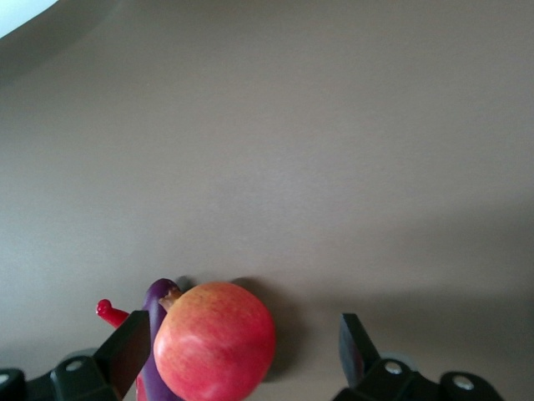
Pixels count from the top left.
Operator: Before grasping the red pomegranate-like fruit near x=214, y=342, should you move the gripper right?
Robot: No.
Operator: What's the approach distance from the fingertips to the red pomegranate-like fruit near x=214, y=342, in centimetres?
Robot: 2 centimetres.
